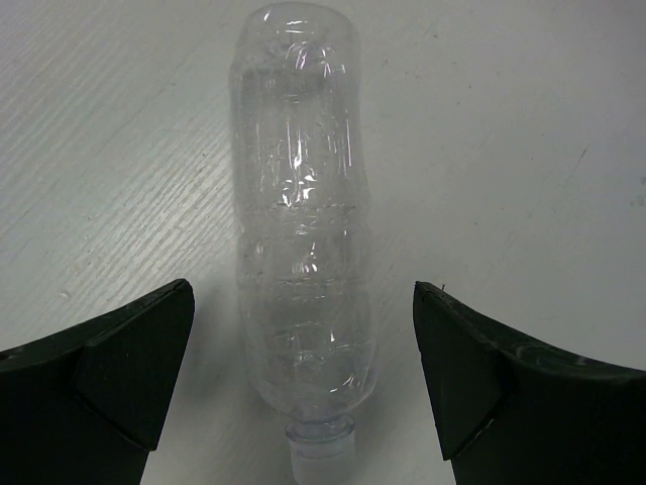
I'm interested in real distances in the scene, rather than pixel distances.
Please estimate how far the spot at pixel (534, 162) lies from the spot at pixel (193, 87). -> The spot at pixel (193, 87) lies at a distance from the spot at pixel (534, 162) of about 21.5 centimeters.
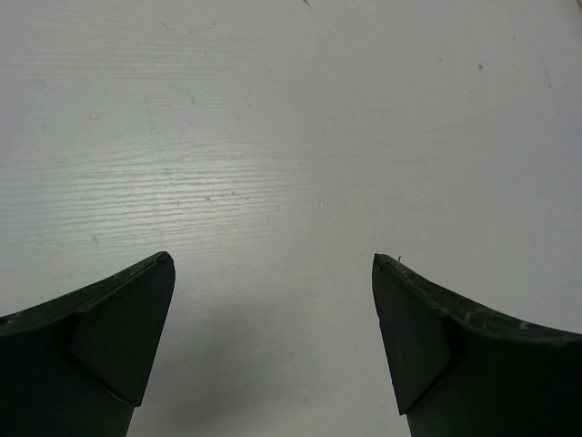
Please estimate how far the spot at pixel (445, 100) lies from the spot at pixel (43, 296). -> The spot at pixel (43, 296) lies at a distance from the spot at pixel (445, 100) of about 37.9 centimeters.
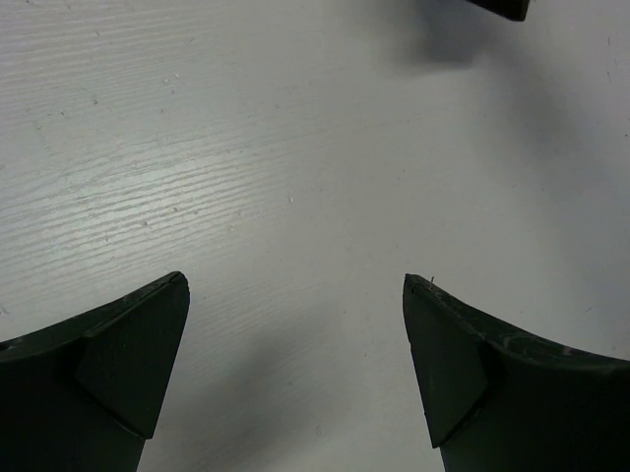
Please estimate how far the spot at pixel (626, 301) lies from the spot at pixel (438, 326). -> The spot at pixel (438, 326) lies at a distance from the spot at pixel (626, 301) of about 41.9 centimeters.
